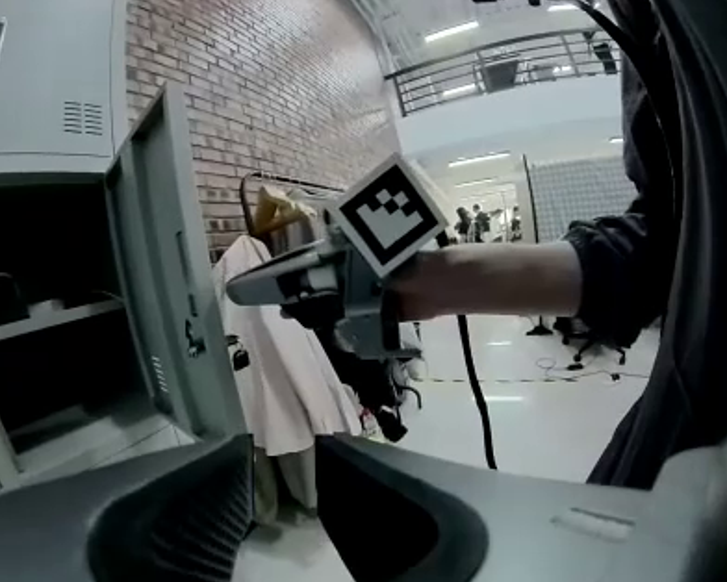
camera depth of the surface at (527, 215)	393.8 cm.
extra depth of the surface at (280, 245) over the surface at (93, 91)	87.9 cm.
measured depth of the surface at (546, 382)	218.7 cm.
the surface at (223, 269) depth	79.1 cm.
